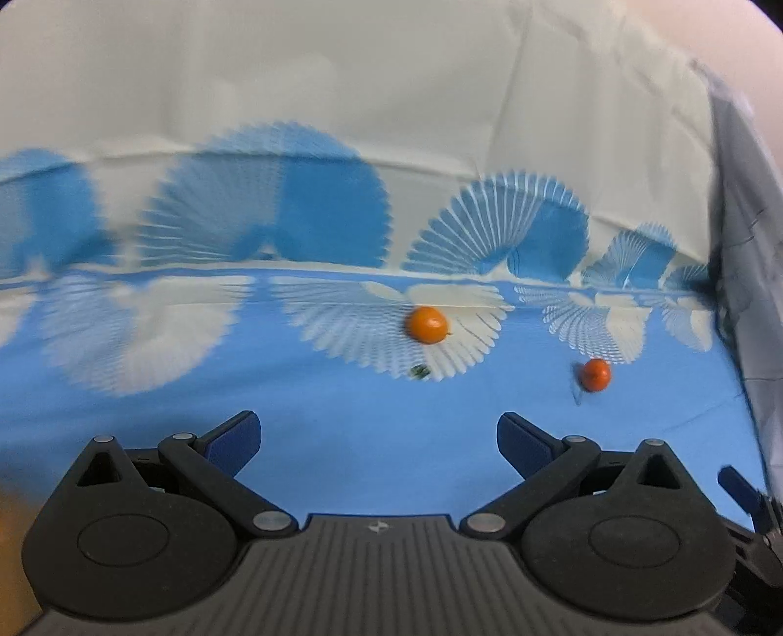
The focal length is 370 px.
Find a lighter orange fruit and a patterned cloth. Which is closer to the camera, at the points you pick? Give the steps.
Lighter orange fruit: pixel (428, 324), depth ≈ 36.7 cm
Patterned cloth: pixel (343, 421), depth ≈ 30.5 cm
Comparison: 30.5 < 36.7
Answer: patterned cloth
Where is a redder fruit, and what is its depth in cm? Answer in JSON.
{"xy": [596, 374], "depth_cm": 37.1}
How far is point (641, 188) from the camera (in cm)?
42.1
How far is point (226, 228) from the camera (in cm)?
33.4
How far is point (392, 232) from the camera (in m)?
0.393
